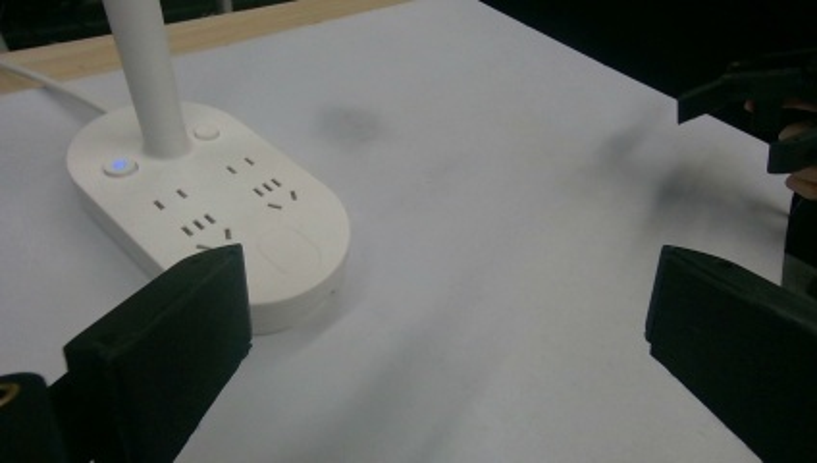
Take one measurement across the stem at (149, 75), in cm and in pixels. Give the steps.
Physical span ≈ 2.3 cm
Edges: (127, 82), (172, 69)
Span in pixels = √((172 - 127)² + (82 - 69)²) = 47 px
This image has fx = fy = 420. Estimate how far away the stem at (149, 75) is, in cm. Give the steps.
Distance from the camera = focal length × physical span / span in pixels = 420 × 2.3 / 47 = 20.6 cm
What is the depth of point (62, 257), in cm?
22.0
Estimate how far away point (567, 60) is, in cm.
53.5
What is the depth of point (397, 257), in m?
0.27
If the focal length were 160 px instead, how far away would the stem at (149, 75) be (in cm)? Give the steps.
Distance from the camera = focal length × physical span / span in pixels = 160 × 2.3 / 47 = 7.8 cm
